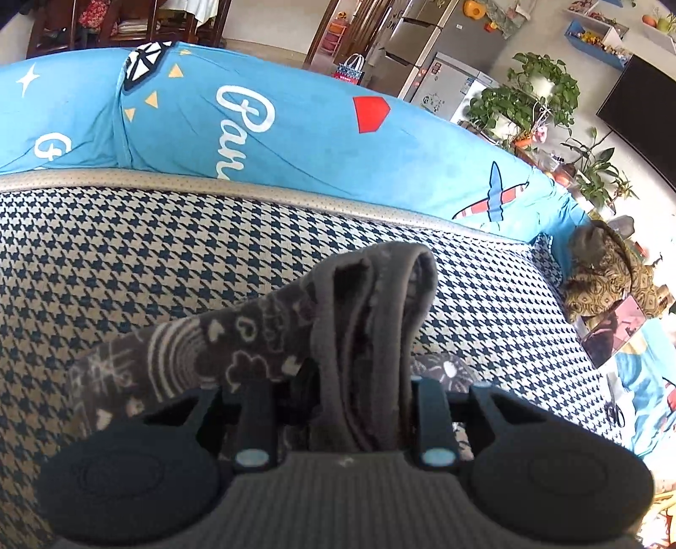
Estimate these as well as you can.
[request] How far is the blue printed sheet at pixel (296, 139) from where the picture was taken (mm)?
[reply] 393 mm
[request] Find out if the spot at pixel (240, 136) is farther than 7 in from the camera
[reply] Yes
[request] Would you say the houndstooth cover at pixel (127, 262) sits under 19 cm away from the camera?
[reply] No
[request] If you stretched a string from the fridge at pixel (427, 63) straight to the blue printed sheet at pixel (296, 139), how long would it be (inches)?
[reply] 79.5 in
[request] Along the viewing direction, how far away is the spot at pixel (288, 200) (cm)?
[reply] 41.5 cm
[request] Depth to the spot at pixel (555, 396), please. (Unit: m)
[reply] 0.385 m
